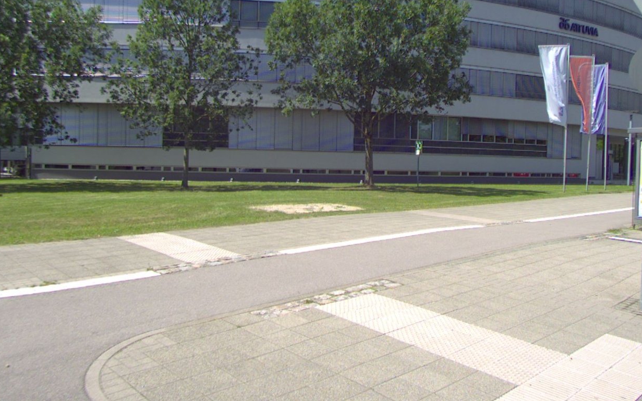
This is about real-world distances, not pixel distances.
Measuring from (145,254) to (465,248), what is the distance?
5.04 m

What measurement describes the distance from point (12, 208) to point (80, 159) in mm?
22202

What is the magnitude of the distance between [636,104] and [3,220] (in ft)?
166

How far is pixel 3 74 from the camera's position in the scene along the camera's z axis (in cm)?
2633

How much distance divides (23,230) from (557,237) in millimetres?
9831

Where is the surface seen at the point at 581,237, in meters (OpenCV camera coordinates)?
(5.20, 0.69, 10.54)

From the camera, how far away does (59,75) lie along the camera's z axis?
75.7ft

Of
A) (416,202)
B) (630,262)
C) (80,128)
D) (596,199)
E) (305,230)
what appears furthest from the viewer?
(80,128)

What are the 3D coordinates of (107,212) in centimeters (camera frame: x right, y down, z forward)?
(-477, 26, 1145)

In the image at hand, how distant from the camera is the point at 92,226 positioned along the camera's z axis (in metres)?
9.68

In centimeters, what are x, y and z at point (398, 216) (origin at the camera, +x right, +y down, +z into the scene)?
(190, 36, 1281)

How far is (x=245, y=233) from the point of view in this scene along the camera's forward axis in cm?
935

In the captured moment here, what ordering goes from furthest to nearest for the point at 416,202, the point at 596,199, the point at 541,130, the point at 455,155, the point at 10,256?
the point at 541,130, the point at 455,155, the point at 596,199, the point at 416,202, the point at 10,256

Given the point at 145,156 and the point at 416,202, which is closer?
the point at 416,202

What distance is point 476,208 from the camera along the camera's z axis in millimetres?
15901

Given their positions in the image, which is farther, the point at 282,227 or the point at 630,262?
the point at 282,227

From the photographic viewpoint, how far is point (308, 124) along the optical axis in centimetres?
3411

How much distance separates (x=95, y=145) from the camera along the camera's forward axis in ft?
107

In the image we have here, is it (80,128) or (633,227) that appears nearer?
(633,227)

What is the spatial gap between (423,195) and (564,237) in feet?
31.0

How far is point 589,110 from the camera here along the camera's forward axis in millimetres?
28370

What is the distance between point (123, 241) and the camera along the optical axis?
8290 mm

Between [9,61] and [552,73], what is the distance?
26198 millimetres
